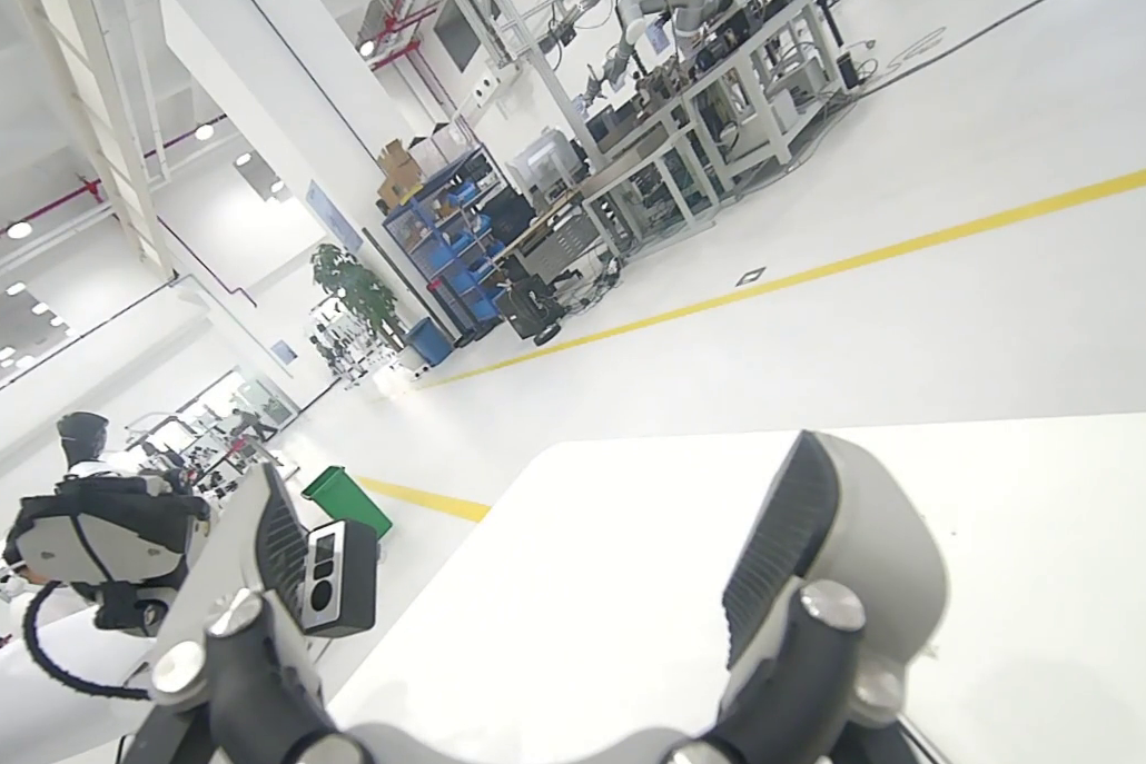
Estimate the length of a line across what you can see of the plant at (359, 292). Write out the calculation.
True size ≈ 139.7 cm
Endpoints: (314, 250), (402, 332)
Size in the image = √((402 - 314)² + (332 - 250)²) = 120 px
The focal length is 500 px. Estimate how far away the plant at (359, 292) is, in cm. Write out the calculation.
Distance from the camera = focal length × true size / size in the image = 500 × 139.7 / 120 = 582.1 cm
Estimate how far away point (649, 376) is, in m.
2.350
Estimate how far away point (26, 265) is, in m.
5.767
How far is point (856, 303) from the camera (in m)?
1.755
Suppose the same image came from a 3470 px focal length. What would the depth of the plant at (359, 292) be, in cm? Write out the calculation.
Distance from the camera = focal length × true size / size in the image = 3470 × 139.7 / 120 = 4039.7 cm
